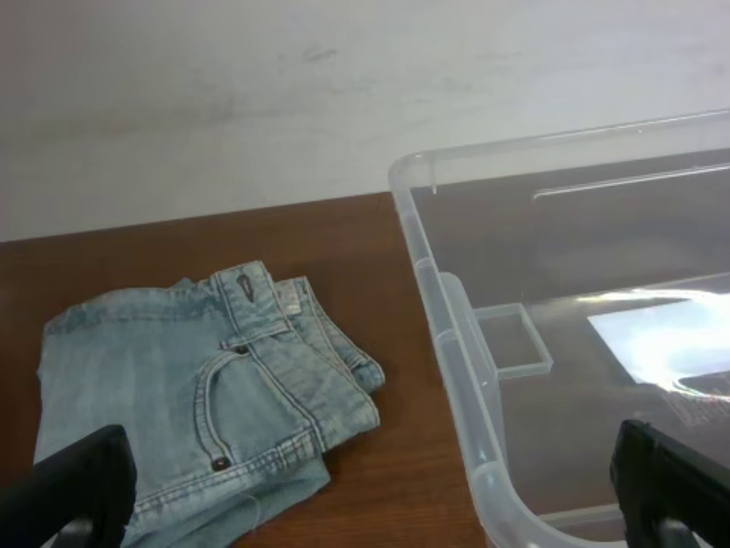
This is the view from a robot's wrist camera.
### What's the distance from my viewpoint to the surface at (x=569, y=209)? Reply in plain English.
The distance between the camera and the surface at (x=569, y=209) comes out to 35.8 cm.

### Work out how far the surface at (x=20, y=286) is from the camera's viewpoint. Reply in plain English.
The camera sees the surface at (x=20, y=286) at a depth of 54.7 cm.

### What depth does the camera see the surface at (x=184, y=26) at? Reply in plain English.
The distance between the camera and the surface at (x=184, y=26) comes out to 53.1 cm.

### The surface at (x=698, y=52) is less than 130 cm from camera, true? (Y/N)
Y

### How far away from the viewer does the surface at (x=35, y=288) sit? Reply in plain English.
The surface at (x=35, y=288) sits 53.9 cm from the camera.

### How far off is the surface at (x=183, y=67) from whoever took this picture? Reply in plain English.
From where the picture was taken, the surface at (x=183, y=67) is about 55.2 cm away.

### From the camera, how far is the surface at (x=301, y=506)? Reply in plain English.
The distance from the camera to the surface at (x=301, y=506) is 27.7 cm.

